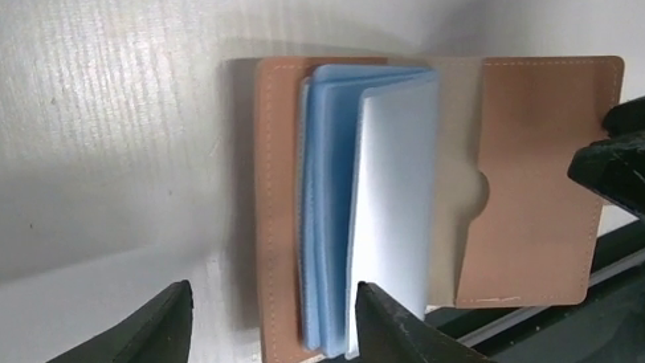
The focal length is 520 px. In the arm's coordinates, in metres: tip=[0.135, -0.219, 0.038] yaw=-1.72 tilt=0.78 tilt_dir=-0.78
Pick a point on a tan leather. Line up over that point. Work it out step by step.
Tan leather: pixel (545, 106)
Where the gripper would land: (219, 259)
Gap right in the image ≈ 0.120 m
Gap up in the image ≈ 0.049 m
Image right, in the arm's axes = (cos(yaw), sin(yaw)) = (cos(-1.72), sin(-1.72)) = (-0.149, -0.989)
Image up, in the arm's axes = (-sin(yaw), cos(yaw)) = (0.989, -0.149)
Move = gap right * image right + gap up * image up = 0.120 * (-0.149, -0.989) + 0.049 * (0.989, -0.149) = (0.031, -0.126) m
Goal = tip + move = (0.135, -0.219) + (0.031, -0.126) = (0.166, -0.345) m
Length of the move = sqrt(0.031^2 + (-0.126)^2) = 0.130 m
Lined up before the move (within 0.02 m)? 0.130 >= 0.02, so no
